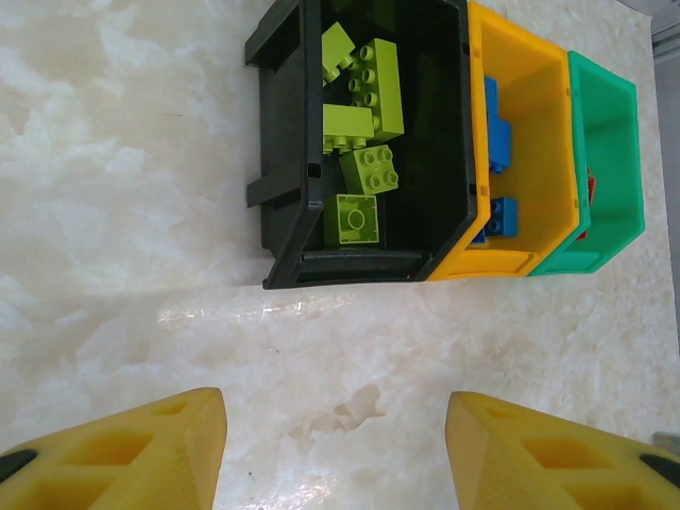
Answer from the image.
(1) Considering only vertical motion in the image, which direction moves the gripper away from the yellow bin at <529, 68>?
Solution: down
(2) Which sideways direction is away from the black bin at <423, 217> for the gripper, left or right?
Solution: left
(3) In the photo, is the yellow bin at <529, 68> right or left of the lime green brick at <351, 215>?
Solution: right
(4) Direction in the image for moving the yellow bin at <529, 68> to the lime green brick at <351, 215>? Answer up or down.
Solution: down
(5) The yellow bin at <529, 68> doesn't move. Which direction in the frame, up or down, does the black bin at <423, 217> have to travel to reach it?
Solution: up
